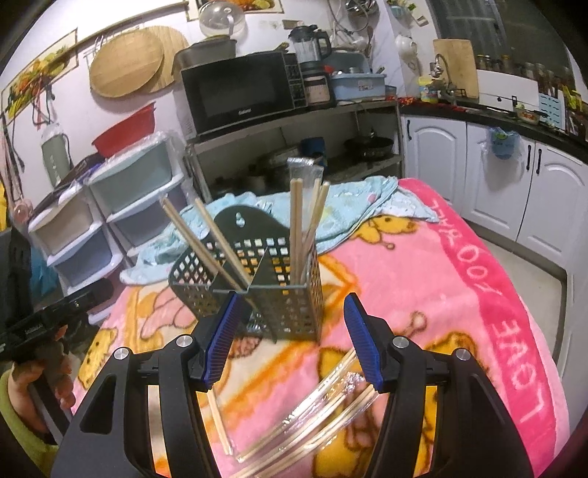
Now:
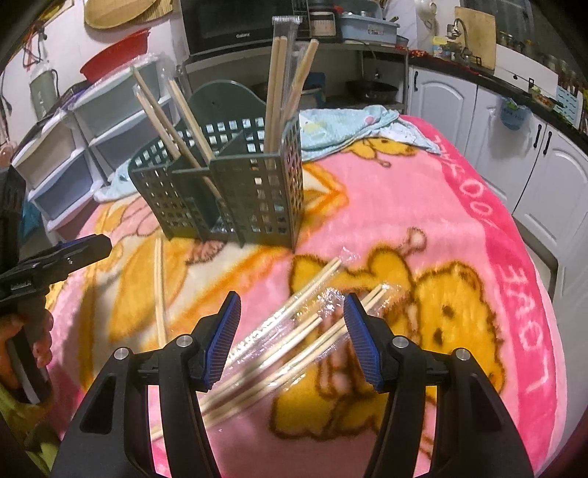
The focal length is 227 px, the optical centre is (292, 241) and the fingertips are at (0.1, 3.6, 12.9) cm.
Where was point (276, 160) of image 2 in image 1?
[303, 289]
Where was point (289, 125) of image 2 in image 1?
[310, 255]
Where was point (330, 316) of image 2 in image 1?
[351, 393]
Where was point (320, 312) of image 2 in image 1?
[344, 391]
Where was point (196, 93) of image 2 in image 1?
[220, 210]
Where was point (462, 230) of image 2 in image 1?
[457, 303]
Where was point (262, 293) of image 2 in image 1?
[297, 380]
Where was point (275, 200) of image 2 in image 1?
[301, 305]
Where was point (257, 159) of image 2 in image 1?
[288, 289]
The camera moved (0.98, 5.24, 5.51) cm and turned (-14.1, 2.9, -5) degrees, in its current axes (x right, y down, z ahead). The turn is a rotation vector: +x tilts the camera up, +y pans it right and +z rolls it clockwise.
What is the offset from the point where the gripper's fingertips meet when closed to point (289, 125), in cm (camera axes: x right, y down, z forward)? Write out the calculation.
In image 1: (310, 255)
Lens distortion: too large to triangulate
Estimated depth ≈ 16.0 cm
Right of the camera ≈ -0.2 cm
Down from the camera ≈ -9.0 cm
From the fingertips = (right, down, depth) - fingertips = (-0.2, -9.0, 16.0) - (0.1, 3.6, 12.9) = (-0.3, -12.6, 3.1) cm
Would closing now pinch that exact spot? no
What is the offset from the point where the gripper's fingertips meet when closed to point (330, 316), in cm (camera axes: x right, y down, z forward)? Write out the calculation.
In image 1: (351, 393)
Lens distortion: too large to triangulate
Estimated depth ≈ 17.7 cm
Right of the camera ≈ 3.1 cm
Down from the camera ≈ 6.1 cm
From the fingertips = (right, down, depth) - fingertips = (3.1, 6.1, 17.7) - (0.1, 3.6, 12.9) = (3.0, 2.5, 4.8) cm
Would closing now pinch that exact spot? no
